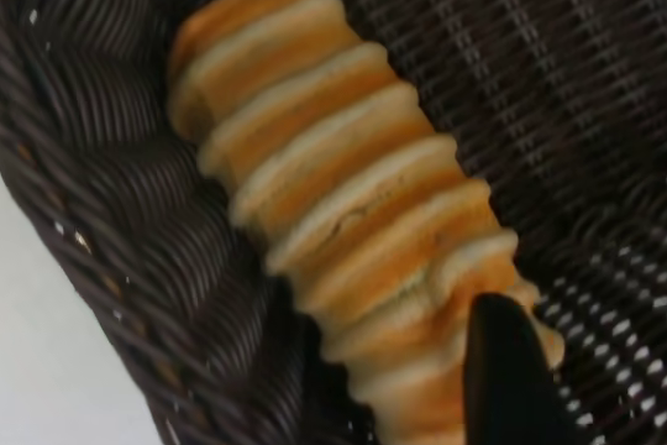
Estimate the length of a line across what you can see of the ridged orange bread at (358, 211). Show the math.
Physical size ≈ 6.4 cm
Endpoints: (269, 273), (455, 146)
Apparent size = √((455 - 269)² + (273 - 146)²) = 225 px
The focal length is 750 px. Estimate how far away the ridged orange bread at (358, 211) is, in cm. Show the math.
Depth = focal length · physical size / apparent size = 750 · 6.4 / 225 = 21.3 cm
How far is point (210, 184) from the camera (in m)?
0.220
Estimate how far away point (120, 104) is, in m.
0.203
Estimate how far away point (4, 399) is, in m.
0.274
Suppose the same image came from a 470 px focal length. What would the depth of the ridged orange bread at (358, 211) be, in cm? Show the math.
Depth = focal length · physical size / apparent size = 470 · 6.4 / 225 = 13.4 cm
